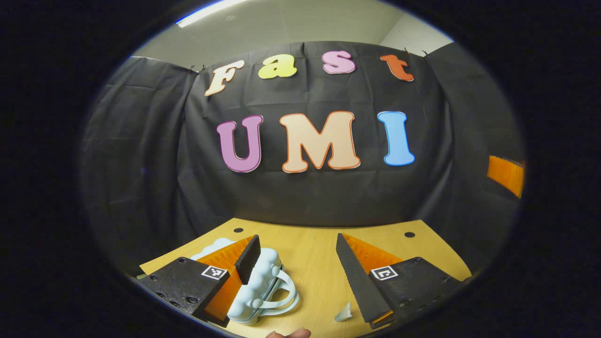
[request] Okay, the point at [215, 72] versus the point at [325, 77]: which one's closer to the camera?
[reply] The point at [325, 77]
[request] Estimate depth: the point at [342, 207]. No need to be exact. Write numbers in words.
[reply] Sixty-six centimetres
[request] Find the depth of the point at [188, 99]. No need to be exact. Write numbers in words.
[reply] Seventy-four centimetres
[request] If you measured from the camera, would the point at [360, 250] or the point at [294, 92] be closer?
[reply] The point at [360, 250]
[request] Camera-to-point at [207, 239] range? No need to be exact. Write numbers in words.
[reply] Fifty-five centimetres
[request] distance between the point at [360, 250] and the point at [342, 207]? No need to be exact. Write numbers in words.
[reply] Fifty-nine centimetres
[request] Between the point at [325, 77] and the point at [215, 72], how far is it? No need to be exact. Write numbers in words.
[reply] Seventy-eight centimetres
